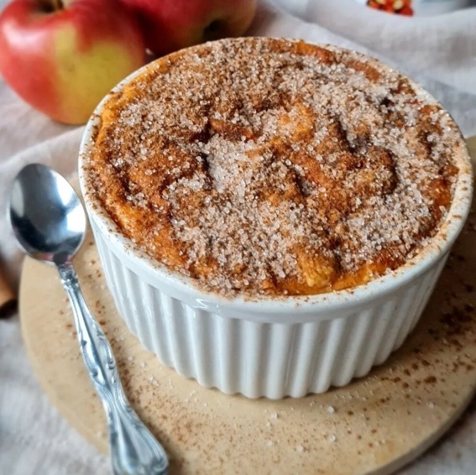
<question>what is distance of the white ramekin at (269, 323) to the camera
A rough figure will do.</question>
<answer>23 centimeters</answer>
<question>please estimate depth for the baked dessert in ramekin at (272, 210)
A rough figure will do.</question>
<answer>24 centimeters</answer>
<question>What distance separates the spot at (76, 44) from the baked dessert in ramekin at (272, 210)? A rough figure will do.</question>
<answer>12 centimeters</answer>
